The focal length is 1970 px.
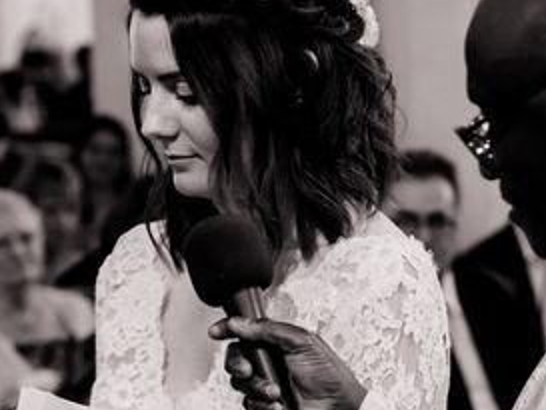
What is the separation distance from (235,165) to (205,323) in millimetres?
282

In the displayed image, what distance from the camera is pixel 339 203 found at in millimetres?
2821

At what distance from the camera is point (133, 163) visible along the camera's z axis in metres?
7.28

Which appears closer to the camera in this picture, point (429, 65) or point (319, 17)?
point (319, 17)

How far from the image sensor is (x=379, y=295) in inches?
106

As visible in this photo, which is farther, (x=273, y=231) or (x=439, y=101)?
(x=439, y=101)

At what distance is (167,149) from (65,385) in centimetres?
229

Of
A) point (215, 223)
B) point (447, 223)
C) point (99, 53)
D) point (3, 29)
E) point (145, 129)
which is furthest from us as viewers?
point (3, 29)

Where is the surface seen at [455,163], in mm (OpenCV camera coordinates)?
(487, -112, 5304)

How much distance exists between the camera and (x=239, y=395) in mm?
2774

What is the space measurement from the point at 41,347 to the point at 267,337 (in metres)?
3.52

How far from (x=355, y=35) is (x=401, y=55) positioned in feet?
7.84

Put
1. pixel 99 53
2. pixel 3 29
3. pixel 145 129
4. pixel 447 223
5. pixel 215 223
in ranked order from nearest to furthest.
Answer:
pixel 215 223, pixel 145 129, pixel 447 223, pixel 99 53, pixel 3 29

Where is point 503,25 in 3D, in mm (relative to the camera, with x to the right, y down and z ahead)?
(200, -157, 1723)

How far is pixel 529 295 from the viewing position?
4.89 metres

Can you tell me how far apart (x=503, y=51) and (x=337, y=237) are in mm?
1104

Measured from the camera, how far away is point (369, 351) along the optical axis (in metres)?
2.66

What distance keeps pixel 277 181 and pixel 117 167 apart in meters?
4.76

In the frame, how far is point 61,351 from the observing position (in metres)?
5.69

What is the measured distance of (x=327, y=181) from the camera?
9.30 feet

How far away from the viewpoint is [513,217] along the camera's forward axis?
70.9 inches

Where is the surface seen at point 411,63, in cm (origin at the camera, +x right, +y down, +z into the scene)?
(36, -37, 522)
